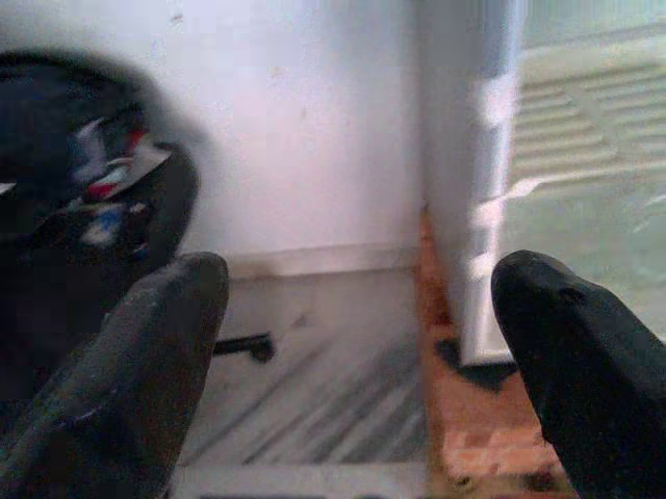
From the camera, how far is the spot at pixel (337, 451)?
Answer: 811 mm
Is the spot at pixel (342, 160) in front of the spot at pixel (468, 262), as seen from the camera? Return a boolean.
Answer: false
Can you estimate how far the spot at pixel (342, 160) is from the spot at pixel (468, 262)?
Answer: 475 mm
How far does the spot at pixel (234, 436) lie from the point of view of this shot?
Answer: 877 mm
